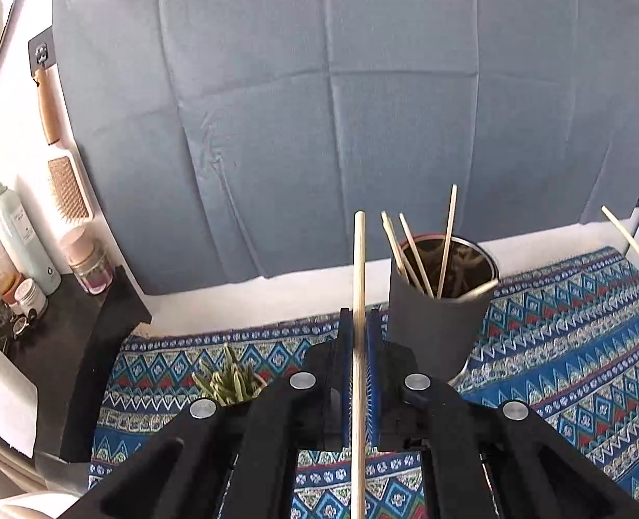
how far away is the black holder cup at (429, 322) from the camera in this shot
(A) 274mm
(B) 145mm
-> A
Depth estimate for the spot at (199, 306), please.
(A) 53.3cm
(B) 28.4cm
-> A
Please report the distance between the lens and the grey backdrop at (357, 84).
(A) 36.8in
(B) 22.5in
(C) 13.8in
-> C
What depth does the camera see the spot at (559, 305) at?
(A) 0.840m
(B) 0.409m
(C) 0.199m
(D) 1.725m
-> B
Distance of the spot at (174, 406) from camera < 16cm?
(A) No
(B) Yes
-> A
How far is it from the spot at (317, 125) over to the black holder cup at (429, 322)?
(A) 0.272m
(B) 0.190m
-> A
